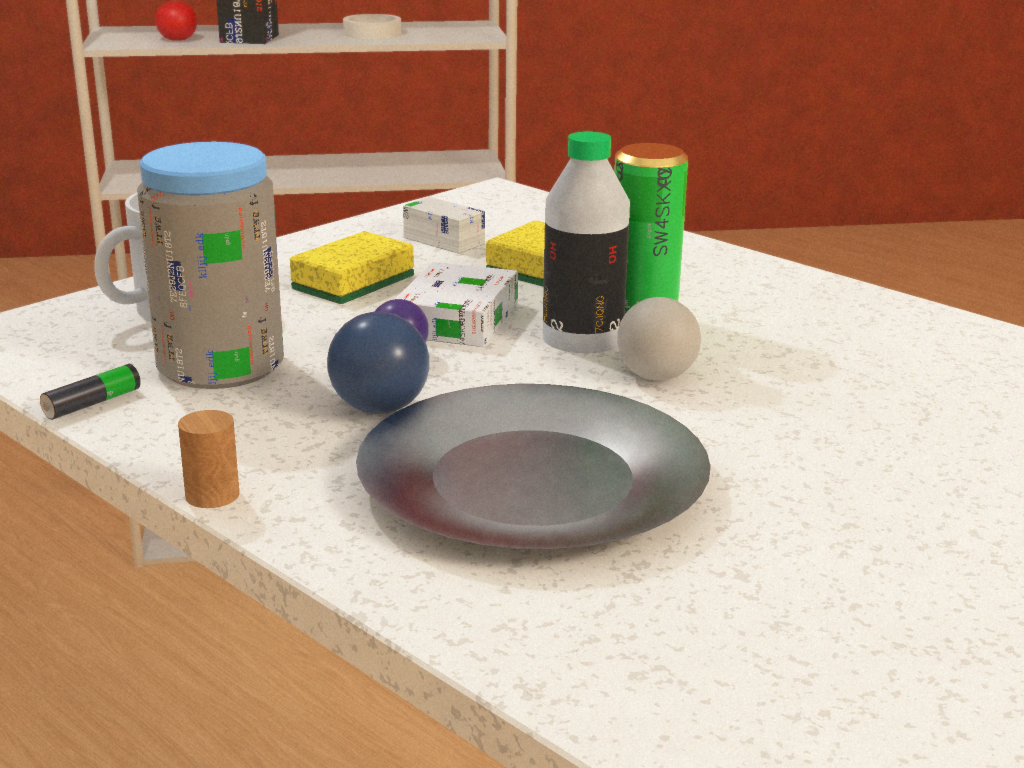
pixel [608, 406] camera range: 883 mm
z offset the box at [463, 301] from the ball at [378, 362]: 150 mm
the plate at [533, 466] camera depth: 828 mm
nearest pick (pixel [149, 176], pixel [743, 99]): pixel [149, 176]
